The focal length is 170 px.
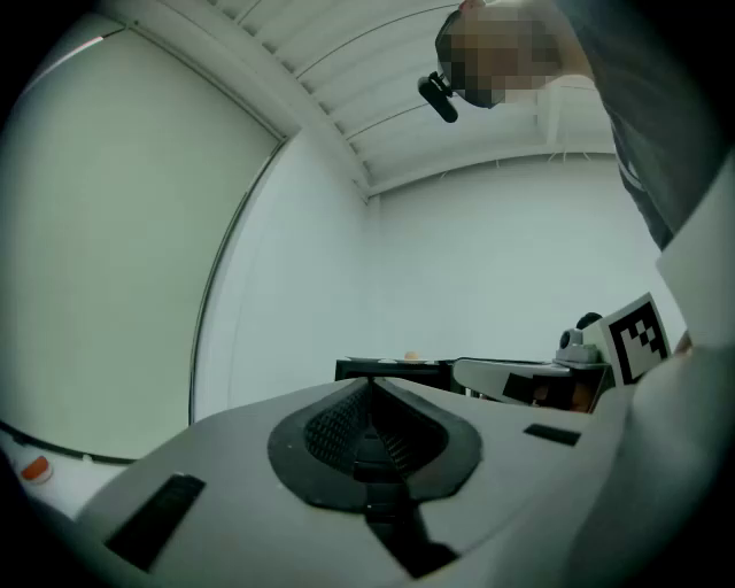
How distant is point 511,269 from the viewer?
0.991 m

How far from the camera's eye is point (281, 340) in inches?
29.98

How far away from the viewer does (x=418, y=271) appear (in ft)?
4.399

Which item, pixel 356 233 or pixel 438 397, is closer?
pixel 438 397

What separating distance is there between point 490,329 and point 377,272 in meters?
0.969

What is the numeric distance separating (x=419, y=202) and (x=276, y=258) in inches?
55.14

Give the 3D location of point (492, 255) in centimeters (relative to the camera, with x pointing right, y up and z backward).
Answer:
(88.2, 26.5, -108.6)

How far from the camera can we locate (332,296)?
3.709 ft

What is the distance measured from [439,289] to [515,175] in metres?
1.330

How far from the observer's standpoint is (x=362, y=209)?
171.8 centimetres

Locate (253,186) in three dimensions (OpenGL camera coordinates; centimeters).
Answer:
(-72.2, 65.5, -85.4)

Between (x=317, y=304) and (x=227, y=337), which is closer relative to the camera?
(x=227, y=337)

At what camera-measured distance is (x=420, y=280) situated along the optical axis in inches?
51.43

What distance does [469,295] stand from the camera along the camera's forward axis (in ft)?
3.601

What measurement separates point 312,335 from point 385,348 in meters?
0.588

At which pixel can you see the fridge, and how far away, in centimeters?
[391, 371], 50.3 centimeters

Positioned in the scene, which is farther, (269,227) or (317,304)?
(317,304)

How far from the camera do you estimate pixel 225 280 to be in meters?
0.562
